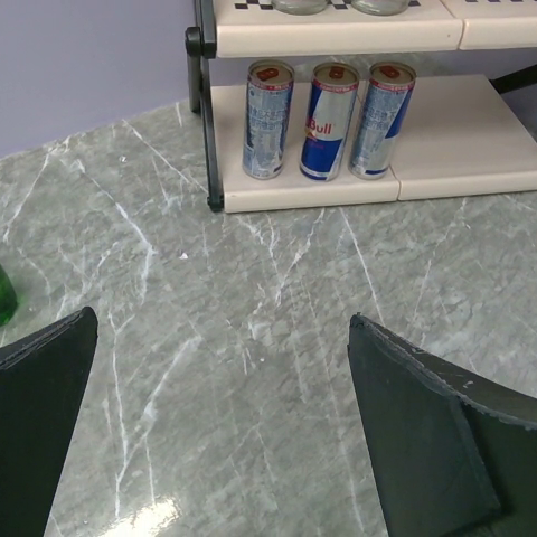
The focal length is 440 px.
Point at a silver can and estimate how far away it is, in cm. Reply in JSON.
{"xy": [269, 90], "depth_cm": 46.6}
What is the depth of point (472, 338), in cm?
46.8
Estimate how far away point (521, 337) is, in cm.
47.0
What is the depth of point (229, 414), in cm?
41.7
